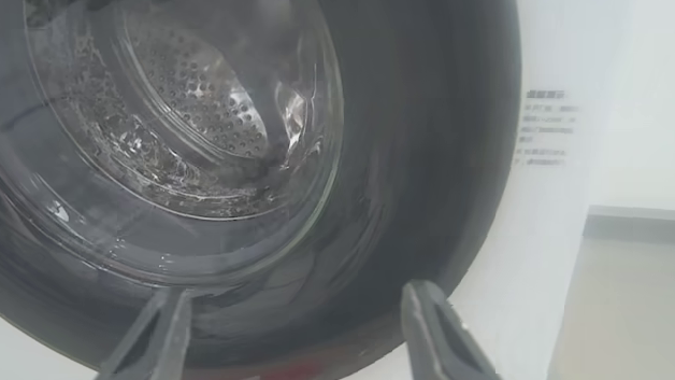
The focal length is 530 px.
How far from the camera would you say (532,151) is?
0.321 m

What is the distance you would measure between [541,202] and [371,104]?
0.400 ft

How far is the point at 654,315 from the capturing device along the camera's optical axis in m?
0.771

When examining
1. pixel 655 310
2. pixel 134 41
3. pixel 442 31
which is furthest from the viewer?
pixel 655 310

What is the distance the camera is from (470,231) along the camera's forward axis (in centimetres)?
31.0

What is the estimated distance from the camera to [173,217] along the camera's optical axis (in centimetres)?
44.8

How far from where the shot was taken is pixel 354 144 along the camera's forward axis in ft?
1.066

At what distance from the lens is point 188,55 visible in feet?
1.265

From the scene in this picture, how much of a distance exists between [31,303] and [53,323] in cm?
2.4

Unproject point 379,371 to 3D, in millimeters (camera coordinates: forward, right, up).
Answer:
(440, 35, -154)

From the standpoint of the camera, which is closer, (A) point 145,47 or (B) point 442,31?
(B) point 442,31

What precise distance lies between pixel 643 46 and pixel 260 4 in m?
0.664

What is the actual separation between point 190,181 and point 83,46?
5.00 inches

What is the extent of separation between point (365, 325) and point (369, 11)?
20.5cm

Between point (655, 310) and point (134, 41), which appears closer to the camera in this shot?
point (134, 41)

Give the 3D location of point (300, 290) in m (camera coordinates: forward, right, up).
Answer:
(0.400, -0.029, -0.076)

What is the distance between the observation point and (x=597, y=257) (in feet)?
3.021

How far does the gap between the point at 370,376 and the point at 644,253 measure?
0.654 metres

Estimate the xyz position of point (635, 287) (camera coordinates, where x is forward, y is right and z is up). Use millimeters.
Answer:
(829, 449, -149)

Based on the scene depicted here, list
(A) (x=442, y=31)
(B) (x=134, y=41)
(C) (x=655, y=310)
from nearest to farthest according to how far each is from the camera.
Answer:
(A) (x=442, y=31), (B) (x=134, y=41), (C) (x=655, y=310)

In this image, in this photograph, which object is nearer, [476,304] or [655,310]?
[476,304]

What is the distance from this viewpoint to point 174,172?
437 millimetres

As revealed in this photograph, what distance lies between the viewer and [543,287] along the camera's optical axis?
36.8 cm
